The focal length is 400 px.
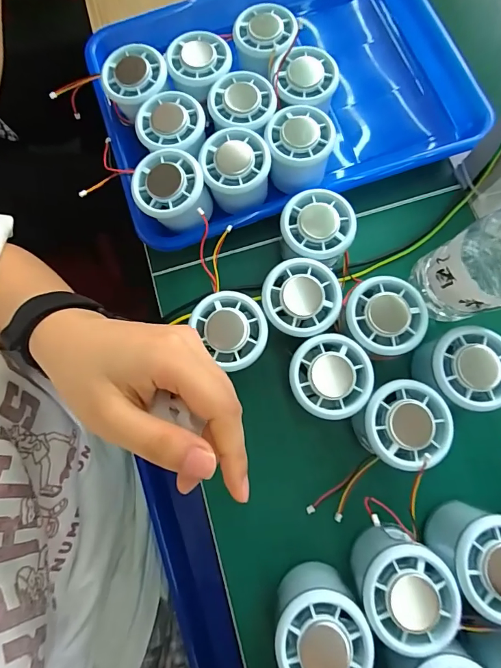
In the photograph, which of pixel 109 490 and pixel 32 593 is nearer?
pixel 32 593

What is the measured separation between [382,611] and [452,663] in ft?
0.143

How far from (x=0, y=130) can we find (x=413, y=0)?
58.1 centimetres

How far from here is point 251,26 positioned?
0.323 metres

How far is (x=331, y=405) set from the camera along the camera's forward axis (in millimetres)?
287

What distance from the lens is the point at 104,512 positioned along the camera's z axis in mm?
404

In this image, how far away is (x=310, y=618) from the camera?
26.9 centimetres

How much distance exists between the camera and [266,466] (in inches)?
13.96

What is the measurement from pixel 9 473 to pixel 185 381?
6.35 inches

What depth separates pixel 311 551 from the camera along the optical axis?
0.328m

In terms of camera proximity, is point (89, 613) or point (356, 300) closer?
point (356, 300)

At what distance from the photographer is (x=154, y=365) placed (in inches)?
8.01

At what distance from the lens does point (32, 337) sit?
0.245 metres

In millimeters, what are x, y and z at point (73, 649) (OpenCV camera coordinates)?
(-152, 264, 390)

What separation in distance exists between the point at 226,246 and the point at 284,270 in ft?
0.281

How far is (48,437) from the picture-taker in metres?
0.344

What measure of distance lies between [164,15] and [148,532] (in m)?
0.527

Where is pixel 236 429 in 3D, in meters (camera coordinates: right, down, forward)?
(-0.006, 0.043, 0.204)

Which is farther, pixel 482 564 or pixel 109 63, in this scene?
pixel 109 63

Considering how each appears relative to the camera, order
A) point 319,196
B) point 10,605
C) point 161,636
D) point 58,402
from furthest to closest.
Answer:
point 161,636
point 58,402
point 319,196
point 10,605

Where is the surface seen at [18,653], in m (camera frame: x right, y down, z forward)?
(-0.124, 0.167, 0.244)

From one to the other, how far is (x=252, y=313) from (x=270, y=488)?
0.491 ft

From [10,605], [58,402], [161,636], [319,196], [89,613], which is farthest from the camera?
[161,636]
